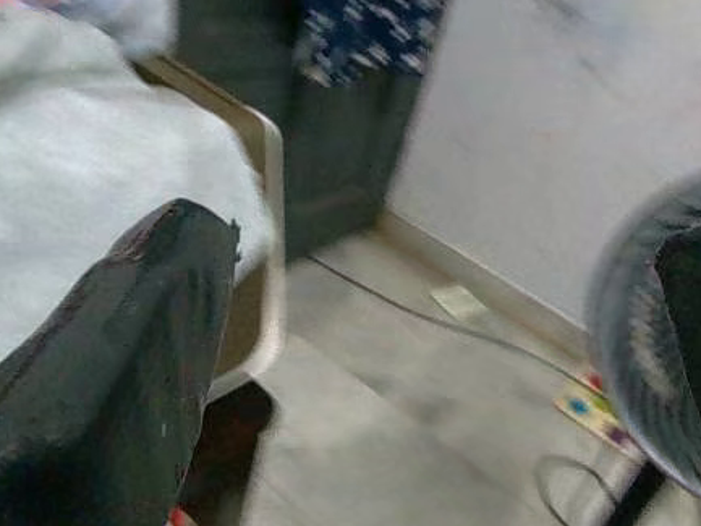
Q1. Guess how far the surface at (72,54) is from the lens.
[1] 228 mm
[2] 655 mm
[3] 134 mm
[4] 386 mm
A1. [4]

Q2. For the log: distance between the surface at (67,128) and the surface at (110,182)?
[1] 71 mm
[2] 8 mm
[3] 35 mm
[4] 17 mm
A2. [3]

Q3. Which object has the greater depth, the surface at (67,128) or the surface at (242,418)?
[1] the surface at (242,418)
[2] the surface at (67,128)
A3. [1]

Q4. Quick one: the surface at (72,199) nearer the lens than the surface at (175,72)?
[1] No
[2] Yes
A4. [2]

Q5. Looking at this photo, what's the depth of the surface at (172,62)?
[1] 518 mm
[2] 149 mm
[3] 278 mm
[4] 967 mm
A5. [1]

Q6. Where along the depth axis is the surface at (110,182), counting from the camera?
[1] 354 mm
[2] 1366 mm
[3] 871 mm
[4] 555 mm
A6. [1]

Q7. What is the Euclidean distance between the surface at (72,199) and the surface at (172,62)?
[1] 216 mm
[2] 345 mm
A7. [1]

